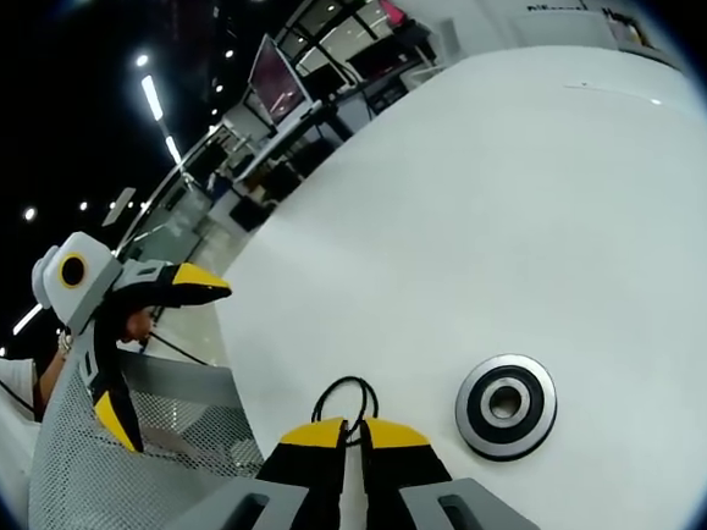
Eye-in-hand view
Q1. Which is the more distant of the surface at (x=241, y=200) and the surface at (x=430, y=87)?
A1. surface at (x=241, y=200)

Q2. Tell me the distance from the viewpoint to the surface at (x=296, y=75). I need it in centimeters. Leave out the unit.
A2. 45.6

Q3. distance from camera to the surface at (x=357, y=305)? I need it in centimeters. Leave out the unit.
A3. 18.8

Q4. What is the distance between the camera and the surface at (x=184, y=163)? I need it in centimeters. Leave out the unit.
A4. 372.9

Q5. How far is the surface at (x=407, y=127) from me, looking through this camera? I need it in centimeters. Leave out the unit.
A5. 39.1

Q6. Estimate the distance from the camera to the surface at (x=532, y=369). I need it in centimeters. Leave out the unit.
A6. 7.5

